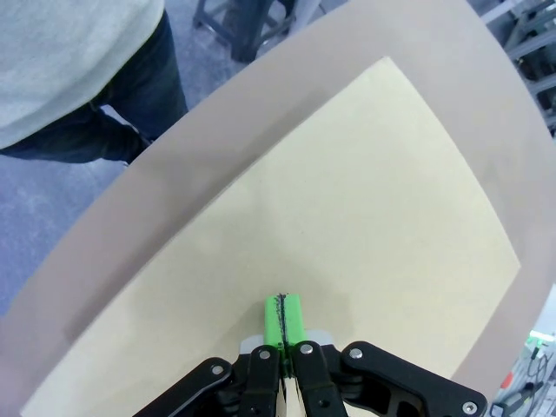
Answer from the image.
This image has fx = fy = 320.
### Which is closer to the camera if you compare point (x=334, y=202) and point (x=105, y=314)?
point (x=105, y=314)

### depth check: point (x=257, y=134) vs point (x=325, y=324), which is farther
That would be point (x=257, y=134).

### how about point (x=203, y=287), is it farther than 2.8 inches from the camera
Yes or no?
yes

